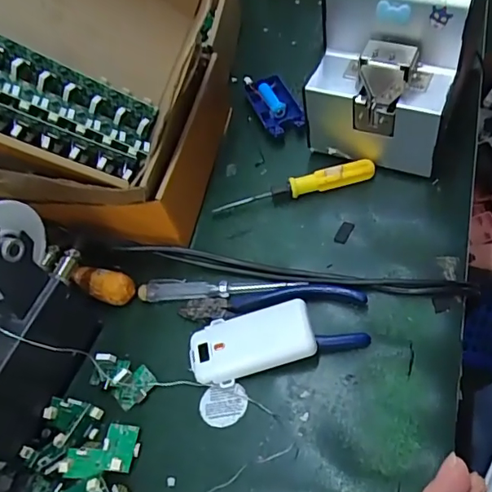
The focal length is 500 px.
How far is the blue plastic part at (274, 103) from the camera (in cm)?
54.4
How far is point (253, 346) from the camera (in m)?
0.369
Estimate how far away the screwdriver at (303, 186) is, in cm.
47.1
